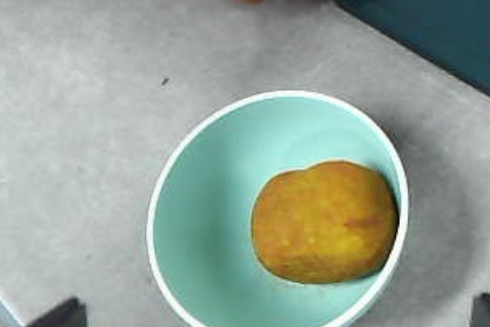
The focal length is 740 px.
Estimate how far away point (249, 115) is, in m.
0.359
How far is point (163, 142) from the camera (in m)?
0.425
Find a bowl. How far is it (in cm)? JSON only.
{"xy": [191, 227], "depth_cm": 35.7}
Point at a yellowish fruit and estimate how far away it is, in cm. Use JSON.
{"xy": [326, 221], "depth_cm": 32.0}
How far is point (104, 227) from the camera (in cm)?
41.2
